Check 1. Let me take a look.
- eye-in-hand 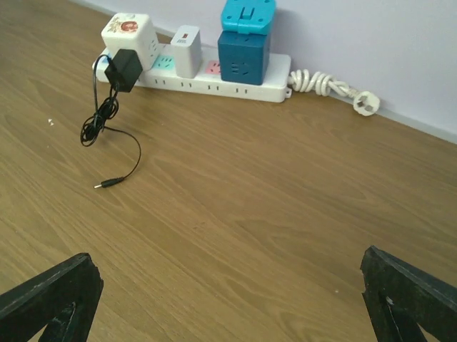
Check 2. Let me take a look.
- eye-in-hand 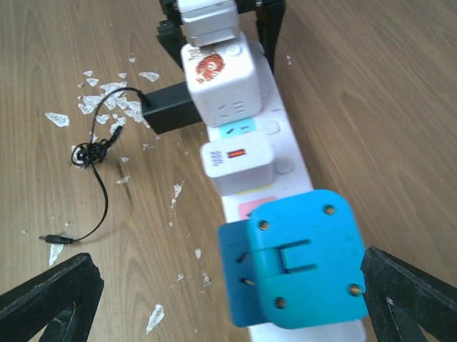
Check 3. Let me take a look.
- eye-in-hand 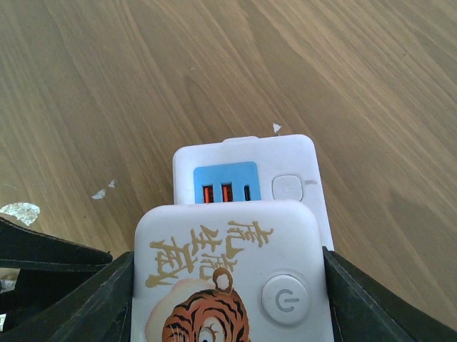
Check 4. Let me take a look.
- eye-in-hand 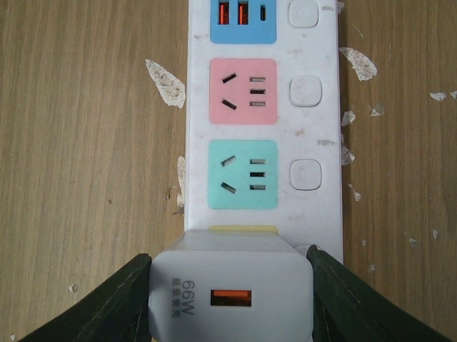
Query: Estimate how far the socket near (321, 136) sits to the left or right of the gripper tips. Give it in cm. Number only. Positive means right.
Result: +4.5
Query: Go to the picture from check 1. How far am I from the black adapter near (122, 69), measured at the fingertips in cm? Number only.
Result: 34.5
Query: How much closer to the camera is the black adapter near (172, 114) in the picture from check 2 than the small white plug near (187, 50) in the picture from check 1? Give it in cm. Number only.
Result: 10.6
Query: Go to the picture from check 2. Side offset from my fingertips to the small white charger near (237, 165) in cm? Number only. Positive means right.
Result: +0.5
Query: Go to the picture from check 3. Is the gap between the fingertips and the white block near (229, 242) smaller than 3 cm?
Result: Yep
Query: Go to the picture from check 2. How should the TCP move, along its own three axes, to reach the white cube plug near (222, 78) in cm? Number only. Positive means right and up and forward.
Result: (-0.6, +4.0, +16.5)
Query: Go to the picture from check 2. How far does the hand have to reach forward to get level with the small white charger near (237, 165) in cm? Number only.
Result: 11.3
